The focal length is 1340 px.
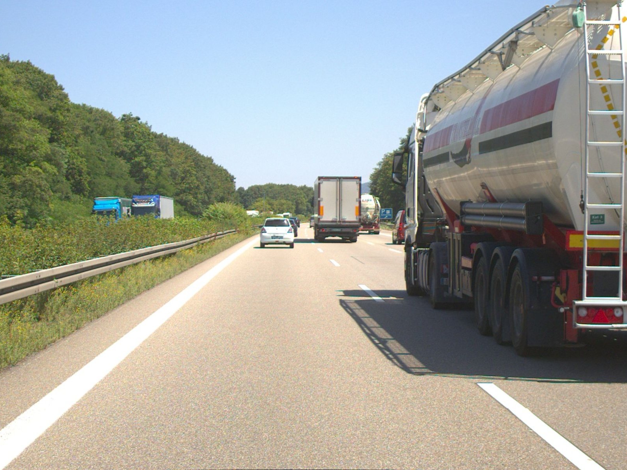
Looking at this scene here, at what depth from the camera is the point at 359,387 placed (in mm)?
12093

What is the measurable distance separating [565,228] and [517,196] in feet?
11.0

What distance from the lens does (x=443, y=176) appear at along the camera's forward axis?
881 inches

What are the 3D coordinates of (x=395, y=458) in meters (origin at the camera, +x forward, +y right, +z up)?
(8.52, 0.52, -1.41)

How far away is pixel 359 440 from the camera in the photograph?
922 cm

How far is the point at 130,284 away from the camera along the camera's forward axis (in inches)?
981

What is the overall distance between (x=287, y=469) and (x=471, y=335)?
31.9 feet

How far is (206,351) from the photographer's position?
1523 centimetres

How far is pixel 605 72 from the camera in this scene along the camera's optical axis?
1148 centimetres

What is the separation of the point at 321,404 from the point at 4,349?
3.94 m

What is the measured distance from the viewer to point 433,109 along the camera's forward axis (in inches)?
946

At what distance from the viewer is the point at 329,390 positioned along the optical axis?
39.0ft

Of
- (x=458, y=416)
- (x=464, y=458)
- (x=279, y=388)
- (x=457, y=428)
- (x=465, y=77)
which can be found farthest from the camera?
(x=465, y=77)

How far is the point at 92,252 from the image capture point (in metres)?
24.6

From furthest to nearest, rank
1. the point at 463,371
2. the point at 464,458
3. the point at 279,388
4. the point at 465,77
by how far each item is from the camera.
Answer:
1. the point at 465,77
2. the point at 463,371
3. the point at 279,388
4. the point at 464,458

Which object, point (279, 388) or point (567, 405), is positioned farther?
point (279, 388)

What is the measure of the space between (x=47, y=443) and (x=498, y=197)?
33.2 feet

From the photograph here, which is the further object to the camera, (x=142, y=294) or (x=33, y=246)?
(x=142, y=294)

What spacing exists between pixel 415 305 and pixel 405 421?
13310 mm

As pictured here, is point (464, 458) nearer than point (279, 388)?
Yes

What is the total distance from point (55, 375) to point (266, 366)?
220cm

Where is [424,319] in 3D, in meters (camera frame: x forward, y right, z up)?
(20.23, 1.66, -1.27)

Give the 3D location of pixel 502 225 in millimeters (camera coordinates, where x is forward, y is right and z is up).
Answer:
(16703, 2347, 113)
